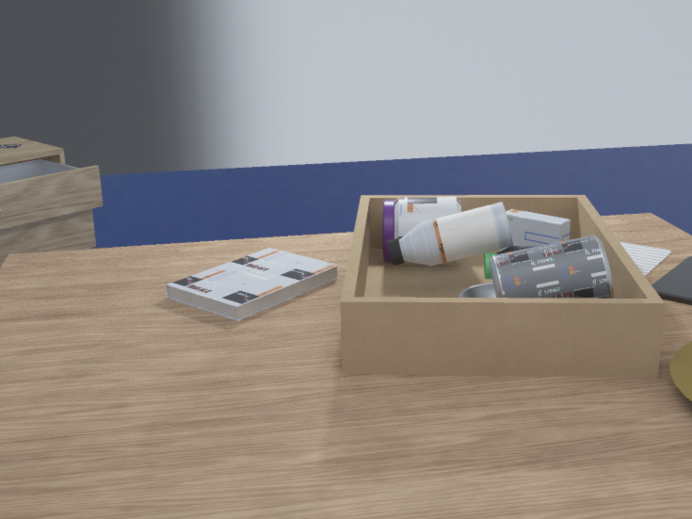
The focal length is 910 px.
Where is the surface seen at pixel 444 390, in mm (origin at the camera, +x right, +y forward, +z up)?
(92, 847, -122)

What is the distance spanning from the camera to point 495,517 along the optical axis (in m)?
0.66

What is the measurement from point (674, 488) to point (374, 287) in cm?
48.6

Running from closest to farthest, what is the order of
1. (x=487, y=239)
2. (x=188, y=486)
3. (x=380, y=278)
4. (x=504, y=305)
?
(x=188, y=486) < (x=504, y=305) < (x=487, y=239) < (x=380, y=278)

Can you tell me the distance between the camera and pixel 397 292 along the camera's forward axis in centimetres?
108.3

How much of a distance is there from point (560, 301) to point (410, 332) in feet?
0.47

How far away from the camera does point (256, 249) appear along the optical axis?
1.27 m

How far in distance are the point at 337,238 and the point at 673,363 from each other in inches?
22.29

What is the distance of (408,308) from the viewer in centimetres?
85.6

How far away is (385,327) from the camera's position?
86.4cm

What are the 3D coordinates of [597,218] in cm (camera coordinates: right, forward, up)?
(30.7, 111.0, 5.1)

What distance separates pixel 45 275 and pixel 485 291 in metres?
0.57

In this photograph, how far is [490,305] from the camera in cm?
85.0

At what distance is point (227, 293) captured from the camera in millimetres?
1053

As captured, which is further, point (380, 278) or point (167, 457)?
point (380, 278)

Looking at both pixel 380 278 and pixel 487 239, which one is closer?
pixel 487 239

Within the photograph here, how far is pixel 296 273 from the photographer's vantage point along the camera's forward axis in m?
1.11
